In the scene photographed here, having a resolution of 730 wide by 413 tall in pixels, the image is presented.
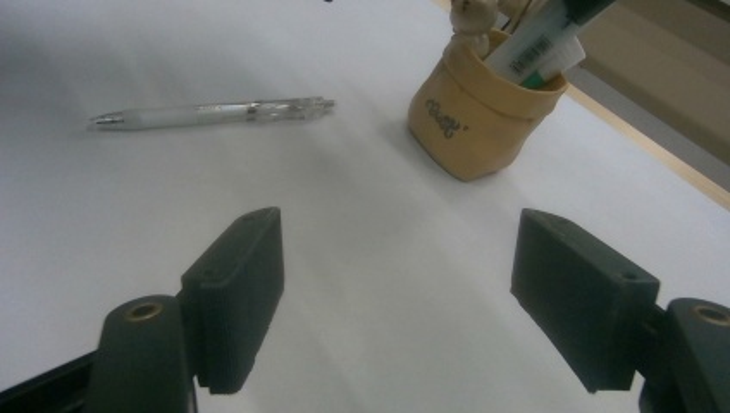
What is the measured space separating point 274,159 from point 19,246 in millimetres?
125

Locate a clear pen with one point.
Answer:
(214, 112)

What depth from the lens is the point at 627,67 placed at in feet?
4.48

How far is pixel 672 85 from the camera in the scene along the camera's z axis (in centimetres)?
130.7

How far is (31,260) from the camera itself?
15.5 cm

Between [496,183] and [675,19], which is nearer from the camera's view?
[496,183]

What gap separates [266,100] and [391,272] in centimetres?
14.1

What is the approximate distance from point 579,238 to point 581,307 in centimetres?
1.5

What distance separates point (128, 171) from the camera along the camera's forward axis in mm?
195

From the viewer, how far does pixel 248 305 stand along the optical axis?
74 mm

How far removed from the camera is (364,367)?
164 mm

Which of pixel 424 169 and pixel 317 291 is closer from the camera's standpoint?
pixel 317 291

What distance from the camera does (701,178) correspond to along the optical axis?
416 millimetres

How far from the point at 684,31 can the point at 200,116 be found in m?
1.59

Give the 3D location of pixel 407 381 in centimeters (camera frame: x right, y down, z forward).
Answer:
(1.9, 7.7, 16.5)

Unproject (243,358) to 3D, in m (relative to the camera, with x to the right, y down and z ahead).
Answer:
(-0.023, 0.028, 0.070)

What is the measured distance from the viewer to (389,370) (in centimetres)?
16.6

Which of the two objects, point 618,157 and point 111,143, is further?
point 618,157
